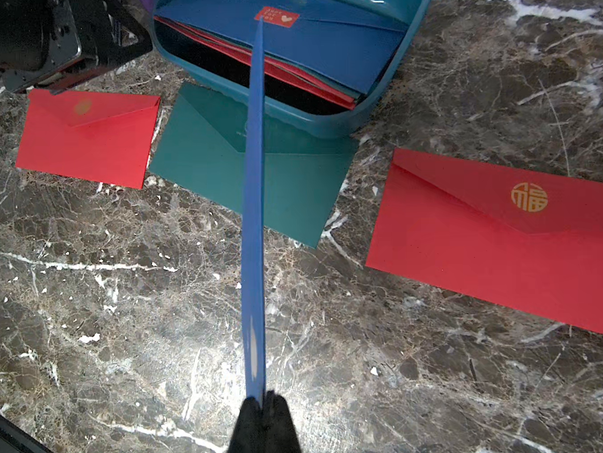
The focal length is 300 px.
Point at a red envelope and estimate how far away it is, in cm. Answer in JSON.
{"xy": [574, 251], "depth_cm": 24.2}
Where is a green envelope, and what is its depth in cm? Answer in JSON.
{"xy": [197, 160], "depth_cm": 34.8}
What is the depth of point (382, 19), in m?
0.284
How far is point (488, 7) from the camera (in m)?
0.277
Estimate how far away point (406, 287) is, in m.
0.275
